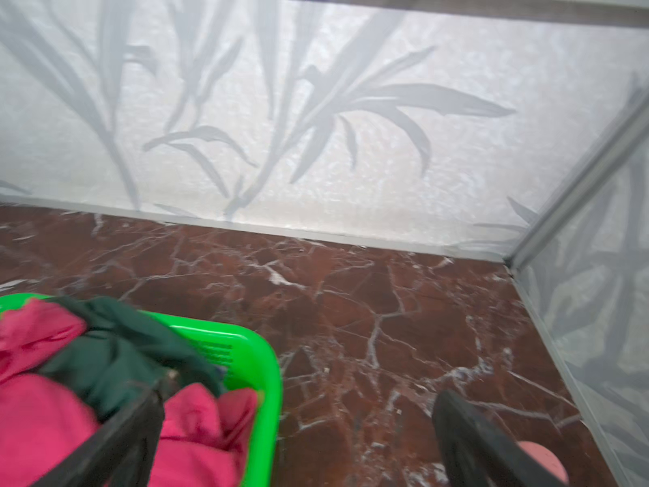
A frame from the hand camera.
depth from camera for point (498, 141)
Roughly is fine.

19 inches

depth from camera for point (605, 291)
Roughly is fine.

18 inches

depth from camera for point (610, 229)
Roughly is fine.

18 inches

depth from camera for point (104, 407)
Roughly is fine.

8 inches

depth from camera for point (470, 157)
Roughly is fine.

19 inches

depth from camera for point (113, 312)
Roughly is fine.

11 inches

